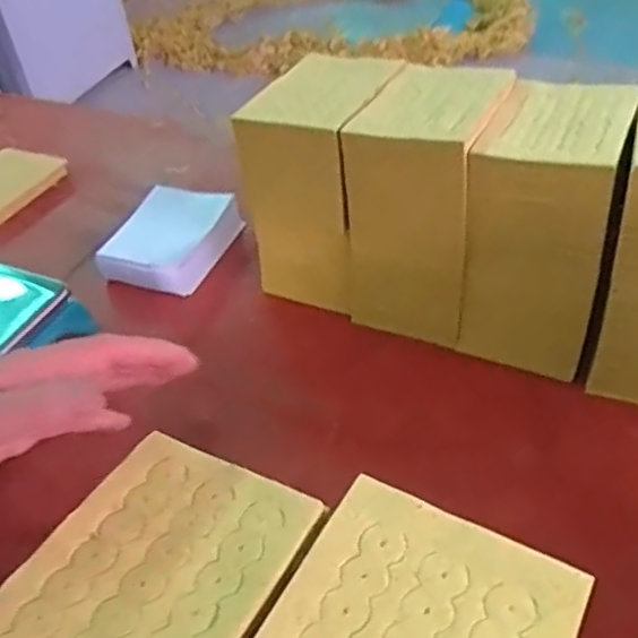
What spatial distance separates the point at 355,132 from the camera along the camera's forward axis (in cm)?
62.2

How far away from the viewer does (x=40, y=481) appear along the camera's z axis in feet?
2.02

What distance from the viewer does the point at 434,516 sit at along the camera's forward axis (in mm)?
339

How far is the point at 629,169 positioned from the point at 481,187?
0.395 feet

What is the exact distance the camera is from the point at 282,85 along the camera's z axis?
28.29 inches

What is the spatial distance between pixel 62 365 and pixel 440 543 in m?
0.20

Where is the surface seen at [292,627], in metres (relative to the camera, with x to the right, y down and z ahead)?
(-0.012, 0.135, 0.298)

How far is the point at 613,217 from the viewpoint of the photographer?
0.55 meters

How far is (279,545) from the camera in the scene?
32.7 cm

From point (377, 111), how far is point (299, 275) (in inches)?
7.65

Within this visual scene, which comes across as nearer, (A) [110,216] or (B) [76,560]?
(B) [76,560]

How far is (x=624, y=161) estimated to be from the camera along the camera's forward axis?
1.762ft

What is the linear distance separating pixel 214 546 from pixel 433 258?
1.327 feet

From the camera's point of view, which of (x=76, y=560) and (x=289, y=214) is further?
(x=289, y=214)

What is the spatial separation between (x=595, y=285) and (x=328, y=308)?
0.28m

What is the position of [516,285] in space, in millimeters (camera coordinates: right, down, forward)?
(183, -31, 632)

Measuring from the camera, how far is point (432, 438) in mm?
646

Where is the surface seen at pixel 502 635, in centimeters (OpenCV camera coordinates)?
(7.7, 13.3, 28.8)

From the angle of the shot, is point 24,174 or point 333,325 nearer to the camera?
point 333,325

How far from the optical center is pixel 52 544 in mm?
338

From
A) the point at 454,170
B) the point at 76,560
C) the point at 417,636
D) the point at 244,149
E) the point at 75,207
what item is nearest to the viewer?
the point at 417,636

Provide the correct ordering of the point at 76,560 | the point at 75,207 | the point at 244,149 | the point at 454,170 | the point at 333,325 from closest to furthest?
the point at 76,560 < the point at 454,170 < the point at 244,149 < the point at 333,325 < the point at 75,207

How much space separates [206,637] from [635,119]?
53.8 centimetres
